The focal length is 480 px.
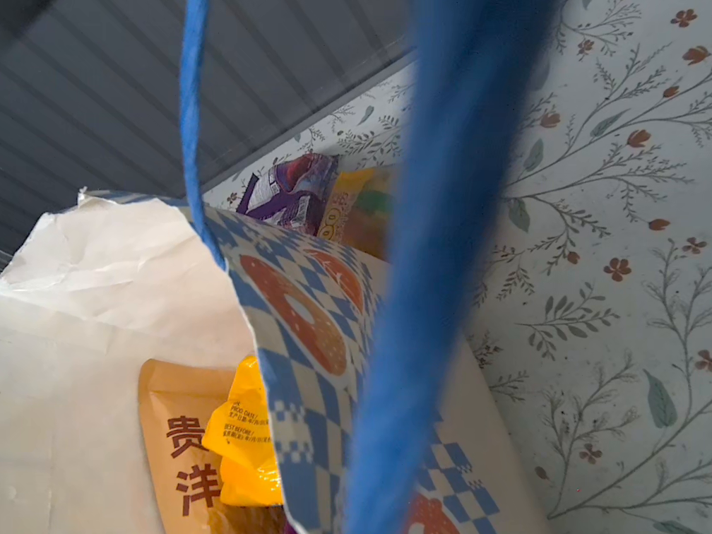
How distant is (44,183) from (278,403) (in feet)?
2.639

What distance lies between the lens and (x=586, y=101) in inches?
16.98

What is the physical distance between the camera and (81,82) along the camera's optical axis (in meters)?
0.603

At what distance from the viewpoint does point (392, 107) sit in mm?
563

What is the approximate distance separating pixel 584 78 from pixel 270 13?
34.5cm

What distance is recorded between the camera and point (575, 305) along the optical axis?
359 mm

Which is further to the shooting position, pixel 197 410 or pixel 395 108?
pixel 395 108

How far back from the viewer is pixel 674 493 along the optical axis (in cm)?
28.2

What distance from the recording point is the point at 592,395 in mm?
327

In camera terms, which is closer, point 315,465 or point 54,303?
point 315,465

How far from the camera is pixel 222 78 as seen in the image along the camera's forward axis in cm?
62.0

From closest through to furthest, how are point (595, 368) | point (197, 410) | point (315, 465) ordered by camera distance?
point (315, 465)
point (197, 410)
point (595, 368)

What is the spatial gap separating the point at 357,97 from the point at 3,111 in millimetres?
476

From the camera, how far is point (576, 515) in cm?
30.0

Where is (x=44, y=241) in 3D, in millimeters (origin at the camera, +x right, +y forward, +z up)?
(-154, 225, 11)

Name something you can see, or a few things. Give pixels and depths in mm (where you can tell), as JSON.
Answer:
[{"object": "pale-orange pouch", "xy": [196, 511], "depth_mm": 259}, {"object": "blue cord handle", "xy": [441, 255]}]

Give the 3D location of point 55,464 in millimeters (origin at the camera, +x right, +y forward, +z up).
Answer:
(-174, 257, -107)

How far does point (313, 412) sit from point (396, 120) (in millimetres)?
483
